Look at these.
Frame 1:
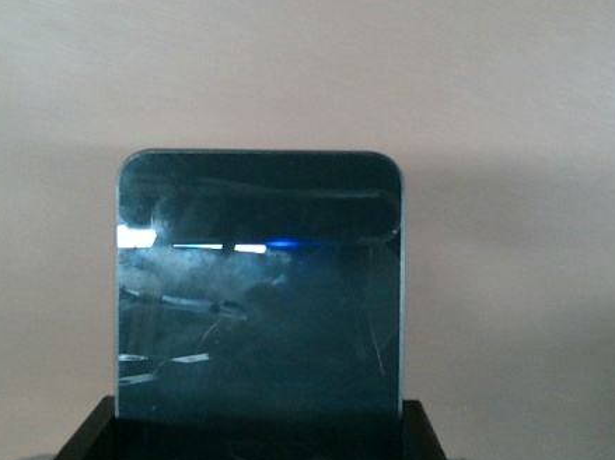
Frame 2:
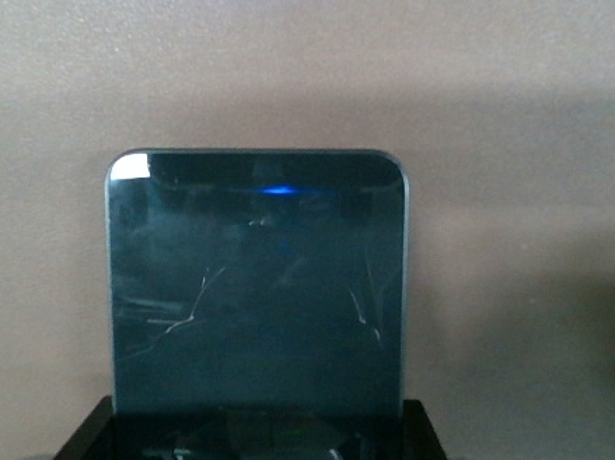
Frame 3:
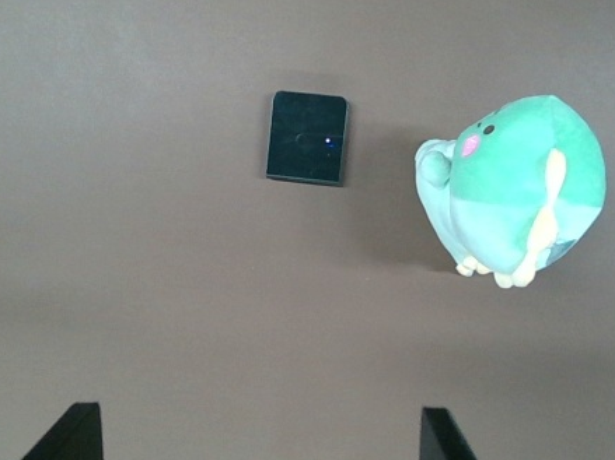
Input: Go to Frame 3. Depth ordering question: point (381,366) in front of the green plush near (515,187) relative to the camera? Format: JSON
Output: {"value": false}
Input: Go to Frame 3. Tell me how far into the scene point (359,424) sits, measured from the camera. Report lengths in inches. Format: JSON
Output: {"value_in": 22.5}
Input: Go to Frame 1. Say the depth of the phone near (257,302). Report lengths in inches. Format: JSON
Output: {"value_in": 5.6}
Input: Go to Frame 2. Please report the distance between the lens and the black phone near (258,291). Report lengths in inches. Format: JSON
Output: {"value_in": 5.6}
